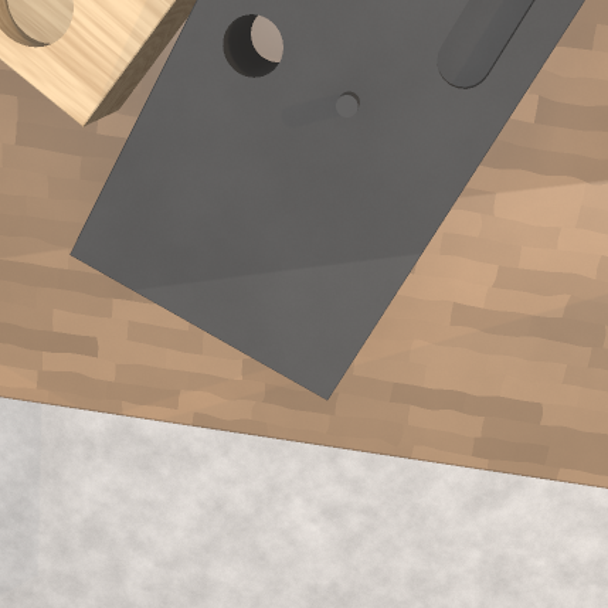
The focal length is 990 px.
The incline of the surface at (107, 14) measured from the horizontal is 0 degrees.
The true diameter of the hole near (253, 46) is 0.022 metres.
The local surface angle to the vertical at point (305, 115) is 90 degrees.
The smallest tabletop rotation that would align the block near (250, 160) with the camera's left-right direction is 60 degrees.
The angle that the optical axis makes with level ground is 70 degrees.
